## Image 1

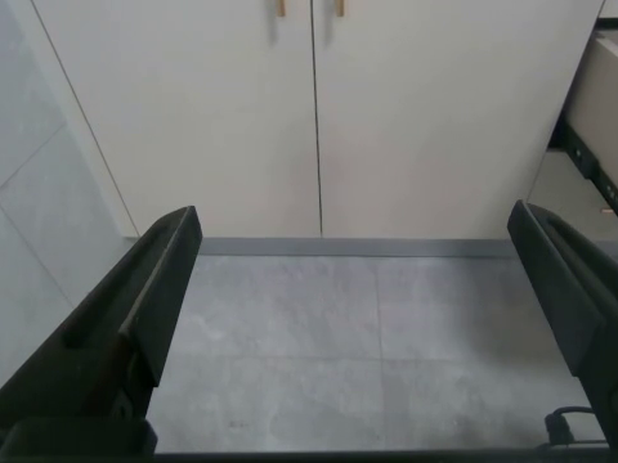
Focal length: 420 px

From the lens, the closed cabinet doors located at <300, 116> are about 70 cm away.
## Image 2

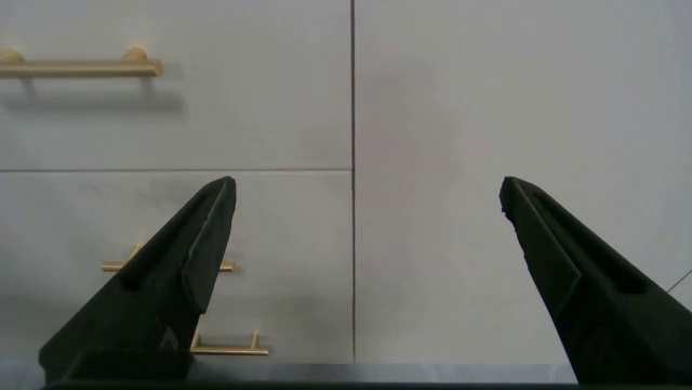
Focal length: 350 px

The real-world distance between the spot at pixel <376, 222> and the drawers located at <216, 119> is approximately 17 cm.
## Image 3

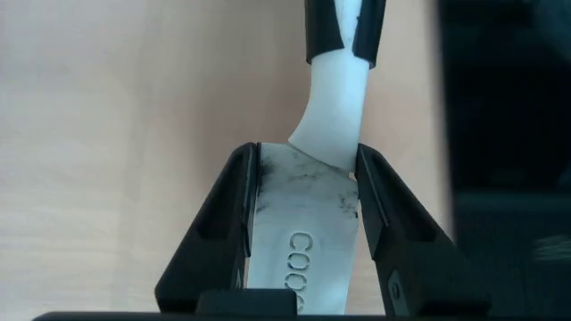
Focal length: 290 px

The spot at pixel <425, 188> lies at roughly 19 cm from the camera.
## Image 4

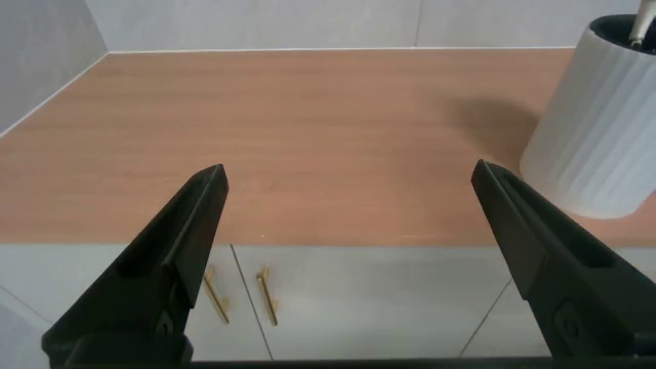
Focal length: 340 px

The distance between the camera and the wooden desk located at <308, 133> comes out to 55 cm.
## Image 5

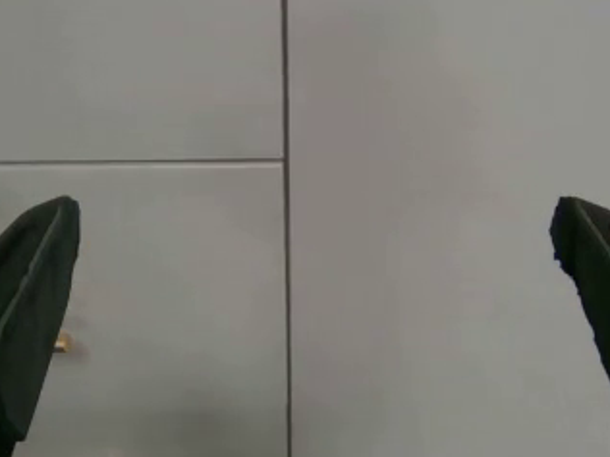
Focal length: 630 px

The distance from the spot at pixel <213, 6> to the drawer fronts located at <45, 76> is 8 cm.
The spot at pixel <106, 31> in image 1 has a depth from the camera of 62 cm.
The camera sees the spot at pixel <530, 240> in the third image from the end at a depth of 18 cm.
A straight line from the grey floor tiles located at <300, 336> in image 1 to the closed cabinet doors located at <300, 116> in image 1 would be 44 cm long.
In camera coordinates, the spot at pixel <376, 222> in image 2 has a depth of 35 cm.
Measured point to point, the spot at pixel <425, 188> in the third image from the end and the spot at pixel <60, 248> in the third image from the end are 24 cm apart.
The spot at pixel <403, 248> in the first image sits 98 cm from the camera.
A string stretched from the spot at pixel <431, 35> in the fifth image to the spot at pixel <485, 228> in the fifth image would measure 12 cm.
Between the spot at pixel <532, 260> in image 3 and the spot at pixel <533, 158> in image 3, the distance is 7 cm.
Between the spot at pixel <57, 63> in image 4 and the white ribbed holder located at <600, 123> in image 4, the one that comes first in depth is the white ribbed holder located at <600, 123> in image 4.
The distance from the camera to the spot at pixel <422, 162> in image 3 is 19 cm.
